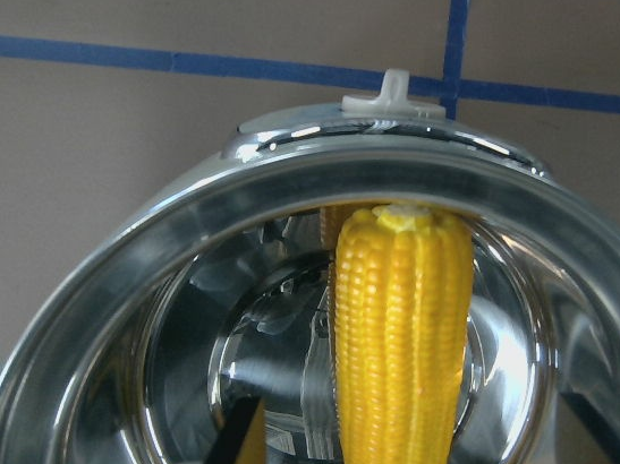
(1) So if I just push forward from here, do I pass within 1.9 cm of the corn at (404,269)?
A: No B: Yes
Solution: A
(2) From this vantage point, how far off is the corn at (404,269)?
A: 30.8 cm B: 18.7 cm C: 6.9 cm D: 11.4 cm
Solution: B
